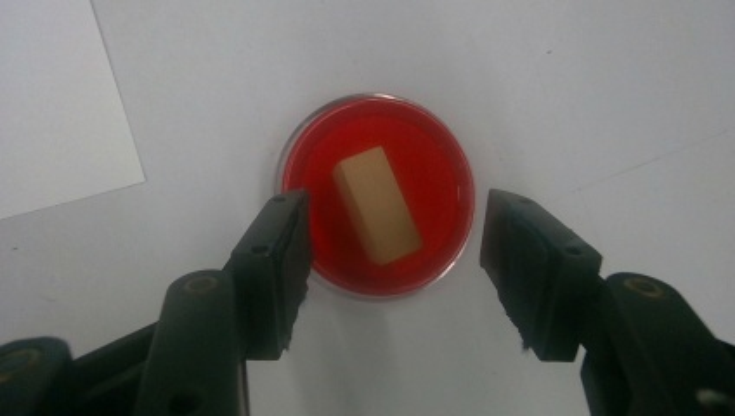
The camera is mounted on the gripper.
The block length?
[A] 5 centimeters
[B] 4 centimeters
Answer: [B]
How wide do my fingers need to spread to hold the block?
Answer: 2 centimeters
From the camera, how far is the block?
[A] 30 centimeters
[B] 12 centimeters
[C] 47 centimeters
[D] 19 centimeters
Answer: [B]
